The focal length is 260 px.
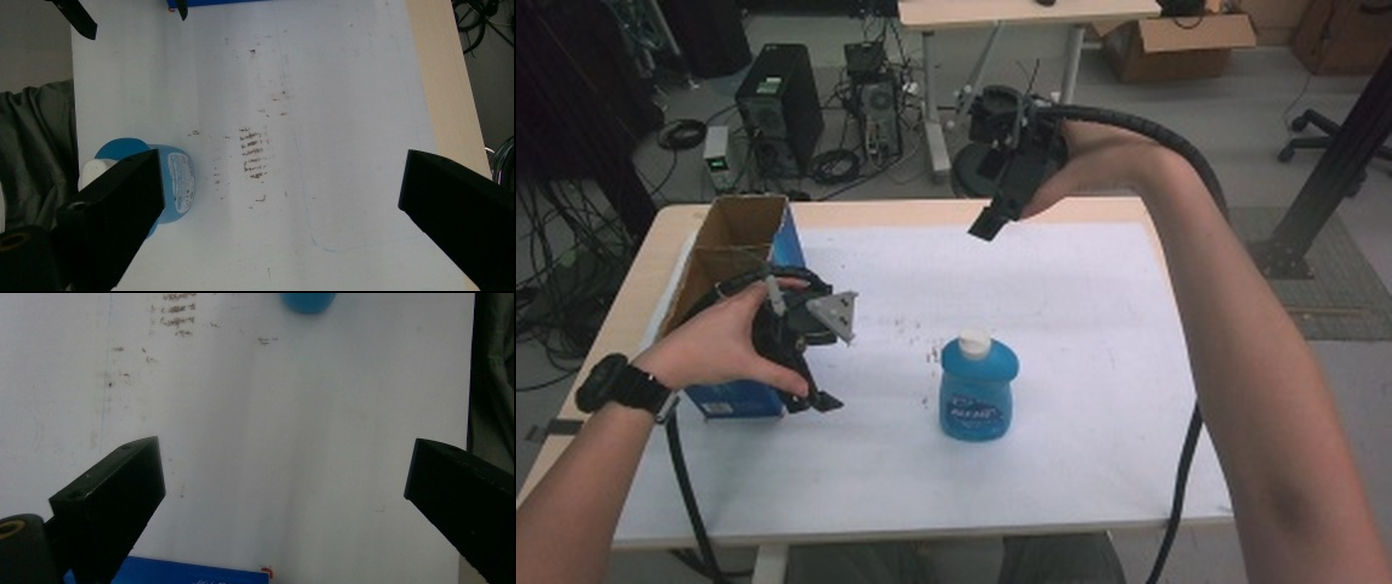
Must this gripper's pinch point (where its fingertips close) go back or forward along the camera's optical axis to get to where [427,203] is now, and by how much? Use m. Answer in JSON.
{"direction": "back", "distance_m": 0.027}

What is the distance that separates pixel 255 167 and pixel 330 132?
118 millimetres

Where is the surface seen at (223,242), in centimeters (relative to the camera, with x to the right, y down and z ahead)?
(-4.4, 13.1, 35.5)

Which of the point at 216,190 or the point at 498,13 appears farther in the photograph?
the point at 498,13

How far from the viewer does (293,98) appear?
380mm

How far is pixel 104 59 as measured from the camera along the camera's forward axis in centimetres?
37.7

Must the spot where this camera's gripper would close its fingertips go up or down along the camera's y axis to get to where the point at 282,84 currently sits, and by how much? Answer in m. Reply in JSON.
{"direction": "up", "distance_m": 0.095}

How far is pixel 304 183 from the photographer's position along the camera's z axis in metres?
0.368

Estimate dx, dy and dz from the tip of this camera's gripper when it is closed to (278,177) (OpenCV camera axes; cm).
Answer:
(2.1, 3.9, 25.5)

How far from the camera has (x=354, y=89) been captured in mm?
385

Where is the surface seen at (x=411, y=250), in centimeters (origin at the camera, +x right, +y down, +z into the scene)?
(21.5, 14.6, 36.2)

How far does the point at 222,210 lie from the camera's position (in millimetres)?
360

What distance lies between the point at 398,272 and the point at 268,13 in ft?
1.349

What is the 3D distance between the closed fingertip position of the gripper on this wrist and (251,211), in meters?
0.263

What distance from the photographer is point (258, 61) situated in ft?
1.259

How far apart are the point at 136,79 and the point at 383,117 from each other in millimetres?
361

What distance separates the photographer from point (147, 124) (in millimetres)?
369

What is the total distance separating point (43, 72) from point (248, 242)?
45.38 inches

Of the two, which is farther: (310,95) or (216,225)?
(310,95)

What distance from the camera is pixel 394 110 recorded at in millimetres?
384

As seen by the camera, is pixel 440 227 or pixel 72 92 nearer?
pixel 440 227

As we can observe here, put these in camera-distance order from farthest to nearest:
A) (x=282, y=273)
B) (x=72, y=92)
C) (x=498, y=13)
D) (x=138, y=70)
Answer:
(x=498, y=13) > (x=72, y=92) > (x=138, y=70) > (x=282, y=273)

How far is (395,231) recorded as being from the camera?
36.5cm

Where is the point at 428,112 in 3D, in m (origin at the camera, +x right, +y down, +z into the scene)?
(0.253, -0.049, 0.386)

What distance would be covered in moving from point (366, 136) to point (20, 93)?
0.624 m

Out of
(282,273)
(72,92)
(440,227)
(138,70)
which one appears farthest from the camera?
(72,92)

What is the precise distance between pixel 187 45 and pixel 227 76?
75 millimetres
